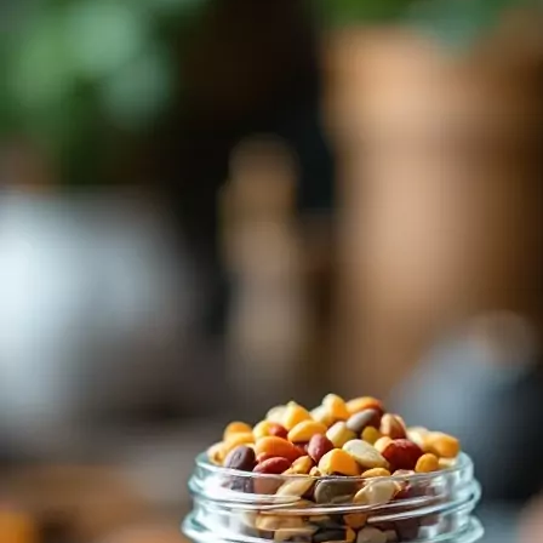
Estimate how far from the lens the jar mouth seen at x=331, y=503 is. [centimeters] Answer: 47.2 cm
